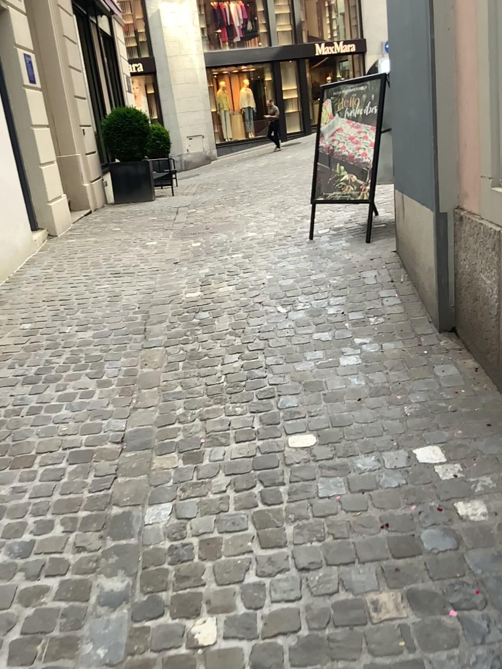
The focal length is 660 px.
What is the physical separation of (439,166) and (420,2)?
30.3 inches

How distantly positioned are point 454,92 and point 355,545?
199 centimetres

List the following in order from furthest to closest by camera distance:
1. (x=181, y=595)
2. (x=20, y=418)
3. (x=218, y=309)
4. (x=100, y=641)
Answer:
(x=218, y=309), (x=20, y=418), (x=181, y=595), (x=100, y=641)

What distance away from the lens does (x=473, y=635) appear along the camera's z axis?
169 cm

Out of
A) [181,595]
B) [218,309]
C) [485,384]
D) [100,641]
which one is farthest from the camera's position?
[218,309]

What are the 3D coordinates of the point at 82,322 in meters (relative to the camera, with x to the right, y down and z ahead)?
(-1.04, -0.08, 4.04)

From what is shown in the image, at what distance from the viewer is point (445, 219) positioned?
3.13 metres

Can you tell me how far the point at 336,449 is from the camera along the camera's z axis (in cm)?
251

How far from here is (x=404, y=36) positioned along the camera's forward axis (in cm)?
325

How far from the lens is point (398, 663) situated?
5.40 ft

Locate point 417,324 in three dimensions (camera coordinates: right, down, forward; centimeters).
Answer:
(86, -5, 340)

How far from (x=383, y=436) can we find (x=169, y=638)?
1116 millimetres

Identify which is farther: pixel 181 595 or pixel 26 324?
pixel 26 324

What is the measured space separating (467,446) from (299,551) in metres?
0.78

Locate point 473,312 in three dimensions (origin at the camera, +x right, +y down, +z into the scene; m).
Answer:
(0.97, -0.10, 2.87)

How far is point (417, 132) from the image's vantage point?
337cm

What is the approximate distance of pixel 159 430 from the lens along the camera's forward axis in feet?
9.19

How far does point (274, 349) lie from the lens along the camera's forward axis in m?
3.38

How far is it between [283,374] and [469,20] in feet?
5.60

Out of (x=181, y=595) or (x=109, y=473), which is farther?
(x=109, y=473)

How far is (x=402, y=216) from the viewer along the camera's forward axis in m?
3.91

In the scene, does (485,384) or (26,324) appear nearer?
(485,384)

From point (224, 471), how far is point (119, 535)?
46 centimetres
